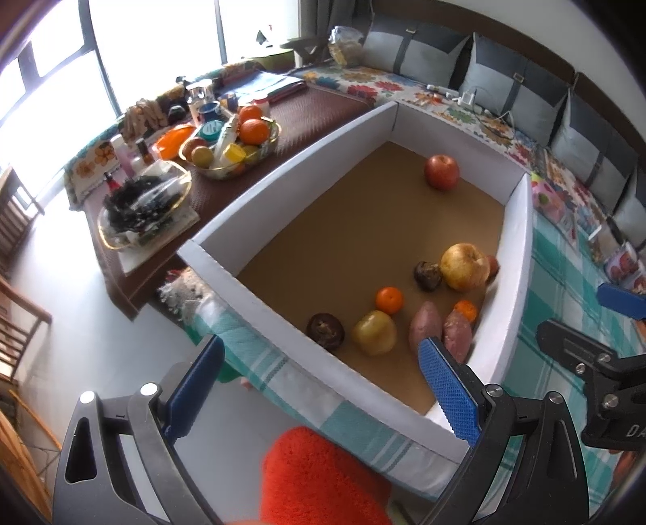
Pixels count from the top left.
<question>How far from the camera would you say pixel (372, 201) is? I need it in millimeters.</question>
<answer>about 379mm</answer>
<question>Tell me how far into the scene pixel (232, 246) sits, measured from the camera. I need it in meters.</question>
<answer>about 0.268m</answer>
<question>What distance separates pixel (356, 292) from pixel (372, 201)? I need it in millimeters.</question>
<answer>about 160mm</answer>
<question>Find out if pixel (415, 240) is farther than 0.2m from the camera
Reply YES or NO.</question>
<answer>YES</answer>
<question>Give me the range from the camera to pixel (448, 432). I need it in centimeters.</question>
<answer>about 13.8cm</answer>
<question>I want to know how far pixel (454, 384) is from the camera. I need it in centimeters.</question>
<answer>about 7.6cm</answer>
